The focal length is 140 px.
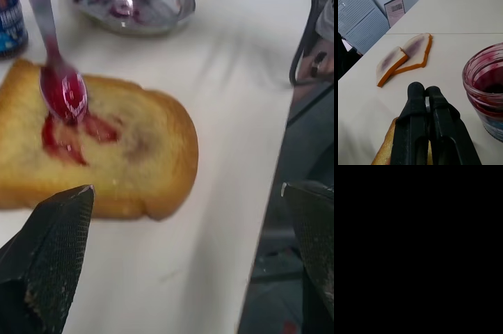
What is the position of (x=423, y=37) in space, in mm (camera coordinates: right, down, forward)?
(9, -127, 381)

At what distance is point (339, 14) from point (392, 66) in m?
1.224

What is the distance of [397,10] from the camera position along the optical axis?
3.355 ft

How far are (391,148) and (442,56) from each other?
0.205m

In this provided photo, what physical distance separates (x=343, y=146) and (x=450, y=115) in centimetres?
30.1

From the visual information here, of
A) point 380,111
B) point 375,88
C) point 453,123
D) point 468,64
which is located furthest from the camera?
point 375,88

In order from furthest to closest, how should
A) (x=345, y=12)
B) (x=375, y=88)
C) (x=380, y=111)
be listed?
(x=345, y=12) → (x=375, y=88) → (x=380, y=111)

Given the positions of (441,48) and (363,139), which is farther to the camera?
(441,48)

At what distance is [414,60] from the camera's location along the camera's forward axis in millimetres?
326

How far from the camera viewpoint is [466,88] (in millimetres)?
110

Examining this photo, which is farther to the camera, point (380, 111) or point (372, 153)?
point (380, 111)

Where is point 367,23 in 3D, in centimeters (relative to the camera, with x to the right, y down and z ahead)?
(-53.8, -59.5, 132.6)

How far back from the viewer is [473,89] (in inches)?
4.07

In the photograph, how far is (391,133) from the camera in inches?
7.96

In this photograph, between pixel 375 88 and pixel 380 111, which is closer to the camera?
pixel 380 111

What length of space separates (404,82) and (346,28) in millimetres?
1261

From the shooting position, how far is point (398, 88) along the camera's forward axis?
308 mm

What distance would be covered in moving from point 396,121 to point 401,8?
109.7cm

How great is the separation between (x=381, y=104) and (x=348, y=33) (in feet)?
4.119

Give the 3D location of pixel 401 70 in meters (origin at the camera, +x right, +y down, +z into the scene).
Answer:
(-0.047, -0.031, 0.338)

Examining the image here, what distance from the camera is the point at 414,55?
339 mm

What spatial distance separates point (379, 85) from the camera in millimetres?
350

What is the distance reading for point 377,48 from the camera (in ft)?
2.059
